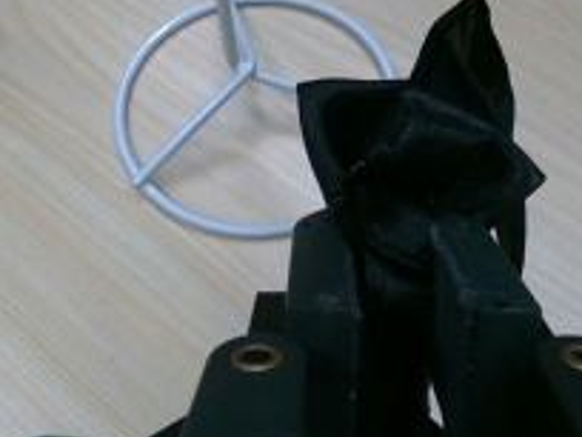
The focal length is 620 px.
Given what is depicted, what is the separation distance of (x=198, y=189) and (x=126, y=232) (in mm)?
36

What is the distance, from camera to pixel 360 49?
1.033 feet

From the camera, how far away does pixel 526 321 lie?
7.2 cm

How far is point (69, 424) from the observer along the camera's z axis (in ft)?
0.802

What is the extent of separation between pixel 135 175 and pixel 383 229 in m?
0.205

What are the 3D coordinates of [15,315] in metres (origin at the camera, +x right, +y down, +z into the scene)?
(-0.113, 0.040, 0.263)

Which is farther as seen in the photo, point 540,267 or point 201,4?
point 201,4

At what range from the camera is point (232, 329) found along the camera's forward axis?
0.844ft

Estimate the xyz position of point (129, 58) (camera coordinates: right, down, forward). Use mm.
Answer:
(-80, -80, 316)

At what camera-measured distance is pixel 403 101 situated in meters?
0.099

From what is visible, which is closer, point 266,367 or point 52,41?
point 266,367

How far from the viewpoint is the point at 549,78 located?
304mm

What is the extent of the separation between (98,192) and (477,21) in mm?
213

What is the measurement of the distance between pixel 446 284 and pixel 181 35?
0.269m

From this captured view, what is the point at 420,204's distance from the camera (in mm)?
102

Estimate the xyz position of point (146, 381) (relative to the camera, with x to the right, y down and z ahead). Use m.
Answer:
(-0.057, 0.065, 0.250)

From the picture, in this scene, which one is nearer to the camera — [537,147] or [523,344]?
[523,344]

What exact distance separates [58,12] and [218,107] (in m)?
0.119

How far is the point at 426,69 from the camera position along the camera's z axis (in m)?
0.109

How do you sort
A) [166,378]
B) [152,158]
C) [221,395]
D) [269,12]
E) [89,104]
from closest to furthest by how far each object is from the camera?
[221,395], [166,378], [152,158], [89,104], [269,12]

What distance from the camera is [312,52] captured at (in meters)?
0.315

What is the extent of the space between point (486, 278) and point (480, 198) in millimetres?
26

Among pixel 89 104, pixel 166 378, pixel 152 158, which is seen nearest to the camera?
pixel 166 378
